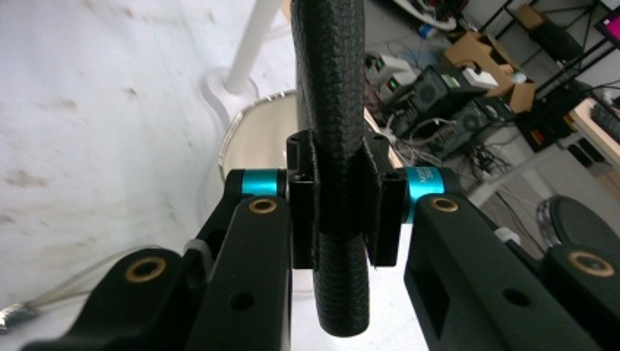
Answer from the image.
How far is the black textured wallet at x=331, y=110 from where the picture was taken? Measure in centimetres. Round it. 10 centimetres
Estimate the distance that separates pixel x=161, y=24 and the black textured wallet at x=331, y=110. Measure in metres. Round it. 0.35 metres
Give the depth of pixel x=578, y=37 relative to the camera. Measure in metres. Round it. 2.34 metres
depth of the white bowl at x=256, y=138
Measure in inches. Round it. 10 inches
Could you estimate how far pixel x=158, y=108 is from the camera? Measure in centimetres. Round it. 30 centimetres
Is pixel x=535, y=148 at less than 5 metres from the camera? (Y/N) Y
